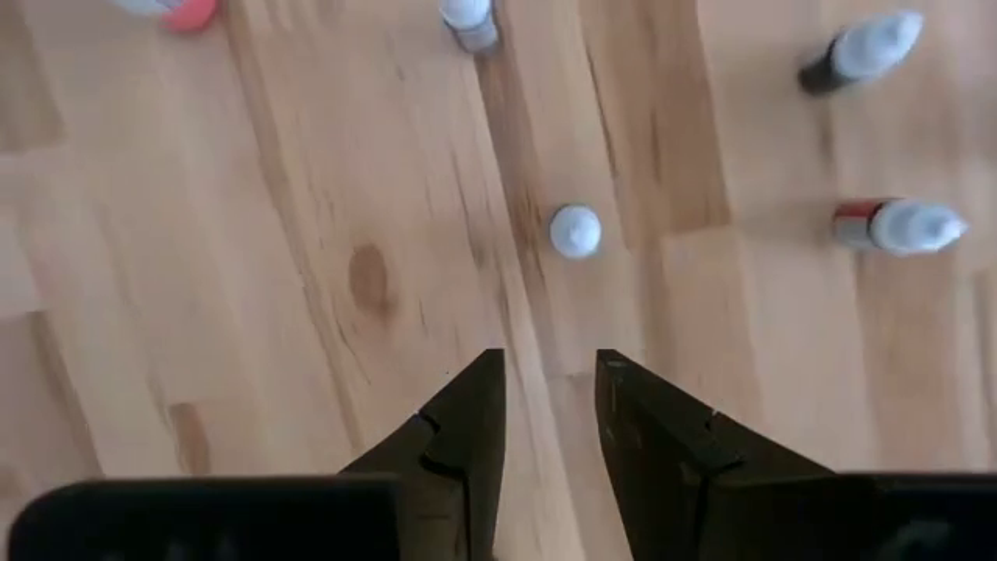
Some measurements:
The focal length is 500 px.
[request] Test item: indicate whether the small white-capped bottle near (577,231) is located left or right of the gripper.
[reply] right
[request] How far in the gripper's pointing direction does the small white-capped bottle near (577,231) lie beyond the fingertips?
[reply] 66mm
